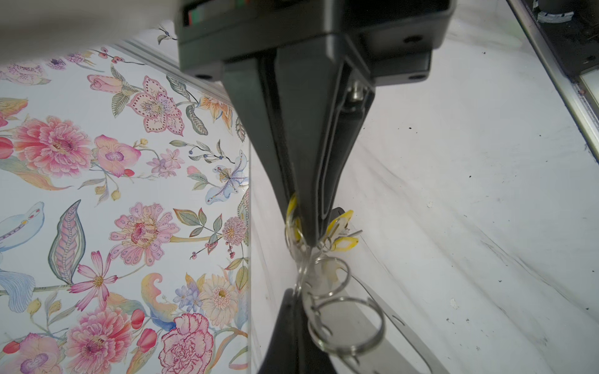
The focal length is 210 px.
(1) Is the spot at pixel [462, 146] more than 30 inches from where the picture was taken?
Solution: no
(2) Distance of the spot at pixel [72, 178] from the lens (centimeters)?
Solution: around 47.3 centimeters
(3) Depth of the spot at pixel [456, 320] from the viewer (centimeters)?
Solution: around 31.2 centimeters
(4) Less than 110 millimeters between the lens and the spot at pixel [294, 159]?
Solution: yes
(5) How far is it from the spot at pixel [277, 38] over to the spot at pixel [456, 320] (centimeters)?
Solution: around 40.7 centimeters
